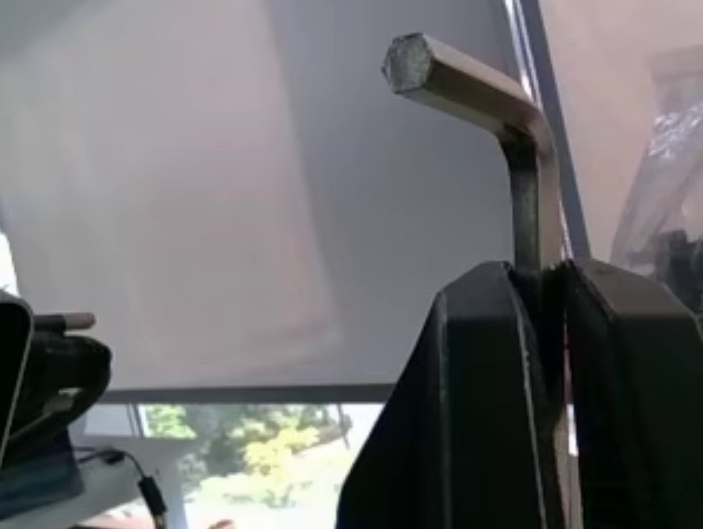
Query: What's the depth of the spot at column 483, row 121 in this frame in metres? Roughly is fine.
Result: about 0.10 m
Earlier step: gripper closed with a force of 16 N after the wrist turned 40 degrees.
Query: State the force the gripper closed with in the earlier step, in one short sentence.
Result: The gripper closed with a force of 16 N.
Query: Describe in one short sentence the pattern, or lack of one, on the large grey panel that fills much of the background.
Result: The panel is plain and smooth, with only soft patches of light and shadow across it.
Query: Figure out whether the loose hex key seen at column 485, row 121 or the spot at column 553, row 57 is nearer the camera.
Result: the loose hex key seen at column 485, row 121
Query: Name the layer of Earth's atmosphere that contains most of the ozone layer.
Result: The stratosphere
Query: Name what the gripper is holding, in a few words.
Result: A bent metal hex key
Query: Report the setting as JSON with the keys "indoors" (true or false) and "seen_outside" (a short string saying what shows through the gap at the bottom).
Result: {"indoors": true, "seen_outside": "sunlit green and yellow foliage"}
